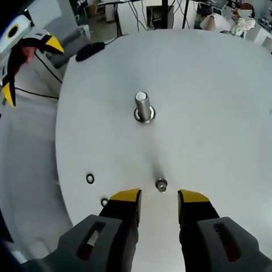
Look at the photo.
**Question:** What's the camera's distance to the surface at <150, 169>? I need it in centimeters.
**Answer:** 19.1 cm

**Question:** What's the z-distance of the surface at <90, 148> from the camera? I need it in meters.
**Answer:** 0.221 m

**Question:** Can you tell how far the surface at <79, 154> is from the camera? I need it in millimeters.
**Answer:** 222 mm

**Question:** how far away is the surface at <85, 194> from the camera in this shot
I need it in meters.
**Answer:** 0.196 m

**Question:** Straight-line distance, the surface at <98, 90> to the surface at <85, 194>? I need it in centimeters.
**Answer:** 22.2 cm

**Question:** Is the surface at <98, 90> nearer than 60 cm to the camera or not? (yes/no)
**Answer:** yes

